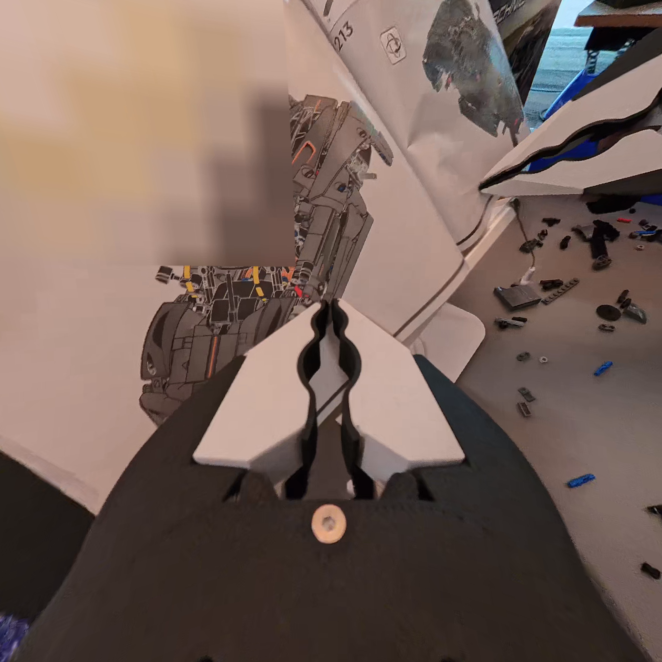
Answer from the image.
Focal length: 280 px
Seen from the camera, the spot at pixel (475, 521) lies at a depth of 0.053 m.
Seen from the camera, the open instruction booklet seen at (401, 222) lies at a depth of 0.163 m.
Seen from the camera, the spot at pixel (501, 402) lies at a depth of 0.316 m.
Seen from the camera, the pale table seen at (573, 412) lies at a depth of 0.299 m.
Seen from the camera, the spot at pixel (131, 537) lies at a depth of 0.051 m.
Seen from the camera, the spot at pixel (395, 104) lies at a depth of 0.172 m.
